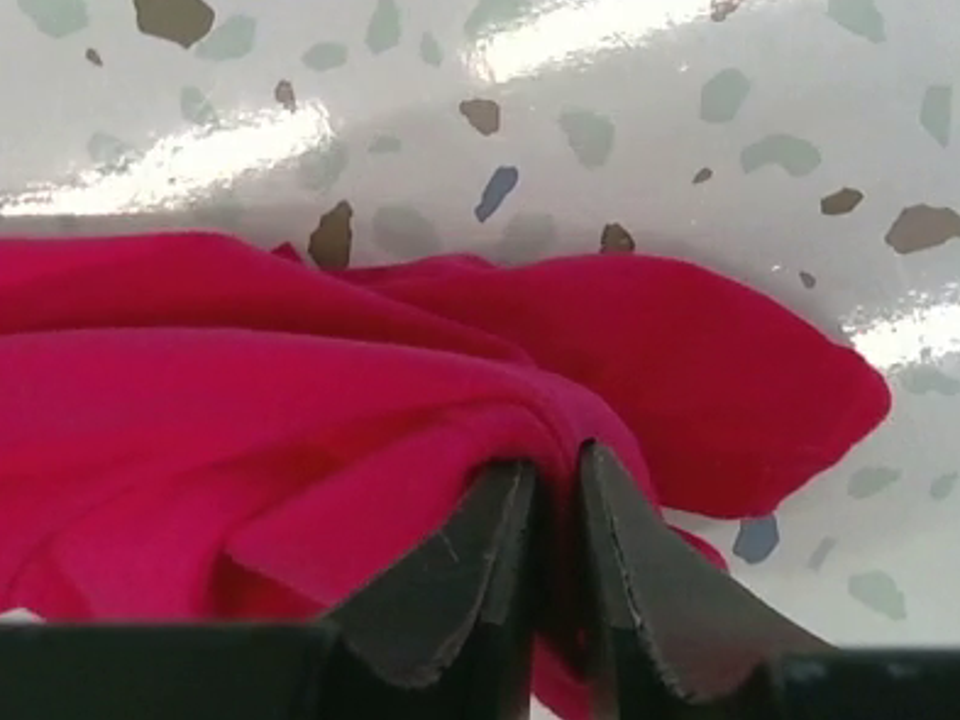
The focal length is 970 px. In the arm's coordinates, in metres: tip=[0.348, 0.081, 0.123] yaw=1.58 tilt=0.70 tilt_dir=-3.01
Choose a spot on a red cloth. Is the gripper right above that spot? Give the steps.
Red cloth: at (172, 425)
Spot straight below the gripper: (599, 355)
Error right in the image ≈ -0.093 m
Error up in the image ≈ -0.010 m
Image right, in the arm's axes = (cos(yaw), sin(yaw)) = (cos(1.58), sin(1.58)) = (-0.009, 1.000)
Image up, in the arm's axes = (-sin(yaw), cos(yaw)) = (-1.000, -0.009)
Move = error right × image right + error up × image up = -0.093 × (-0.009, 1.000) + (-0.010) × (-1.000, -0.009) = (0.011, -0.093) m
Goal = tip + move = (0.348, 0.081) + (0.011, -0.093) = (0.359, -0.012) m
Length of the move = √(0.011² + (-0.093)²) = 0.094 m
Lined up (within 0.02 m)? 0.094 ≥ 0.02, so no
